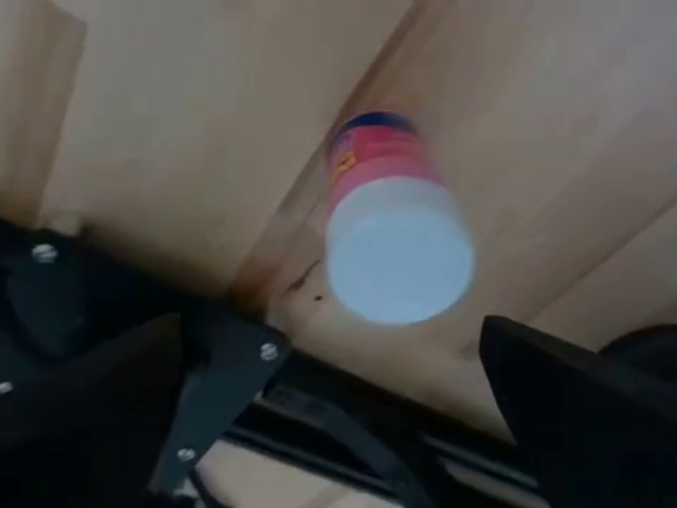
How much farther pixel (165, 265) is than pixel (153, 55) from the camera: 56 mm.
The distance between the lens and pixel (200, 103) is 171 mm.
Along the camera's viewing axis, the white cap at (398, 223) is 116 mm out.
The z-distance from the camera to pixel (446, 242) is 119 mm.
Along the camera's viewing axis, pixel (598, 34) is 164 mm out.
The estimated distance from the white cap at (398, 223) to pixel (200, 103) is 100 mm.
